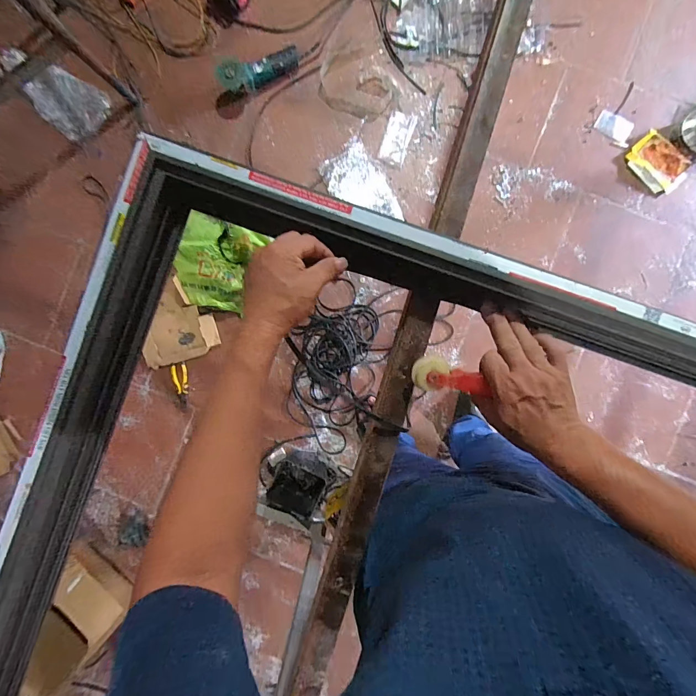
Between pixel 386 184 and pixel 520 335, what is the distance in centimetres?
101.4

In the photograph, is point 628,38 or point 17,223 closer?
point 628,38

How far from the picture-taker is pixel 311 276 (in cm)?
38.5

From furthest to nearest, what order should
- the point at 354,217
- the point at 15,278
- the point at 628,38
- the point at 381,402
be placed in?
1. the point at 15,278
2. the point at 628,38
3. the point at 381,402
4. the point at 354,217

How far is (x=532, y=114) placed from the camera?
4.137ft

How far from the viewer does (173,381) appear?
4.206ft

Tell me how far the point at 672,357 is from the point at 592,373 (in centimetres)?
97.0

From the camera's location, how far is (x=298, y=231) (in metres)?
0.422

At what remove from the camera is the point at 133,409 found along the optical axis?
1292 mm

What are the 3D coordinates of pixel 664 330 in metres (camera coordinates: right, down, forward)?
(0.339, -0.019, 0.392)

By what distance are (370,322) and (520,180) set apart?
2.299 ft

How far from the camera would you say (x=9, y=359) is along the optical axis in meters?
1.321

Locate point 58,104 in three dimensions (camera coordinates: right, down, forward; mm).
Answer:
(-1039, -873, 1312)

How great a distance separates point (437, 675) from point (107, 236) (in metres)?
0.483

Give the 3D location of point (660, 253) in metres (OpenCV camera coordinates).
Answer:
(1.066, -0.321, 1.247)

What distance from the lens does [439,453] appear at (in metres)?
1.282

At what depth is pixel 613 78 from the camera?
123.8 cm

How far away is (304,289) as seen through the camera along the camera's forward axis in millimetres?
377

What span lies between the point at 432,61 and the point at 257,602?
77.84 inches

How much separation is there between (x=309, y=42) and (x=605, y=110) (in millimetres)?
1036

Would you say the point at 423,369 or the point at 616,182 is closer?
the point at 423,369

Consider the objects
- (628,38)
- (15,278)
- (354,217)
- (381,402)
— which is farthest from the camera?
(15,278)

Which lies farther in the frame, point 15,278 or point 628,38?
point 15,278
